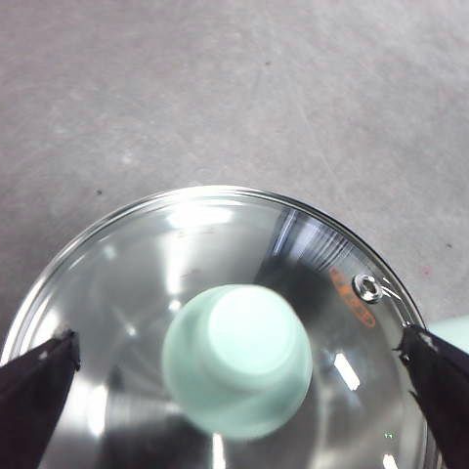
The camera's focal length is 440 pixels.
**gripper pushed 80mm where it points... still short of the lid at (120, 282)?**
No

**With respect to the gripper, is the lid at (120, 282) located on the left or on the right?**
Left

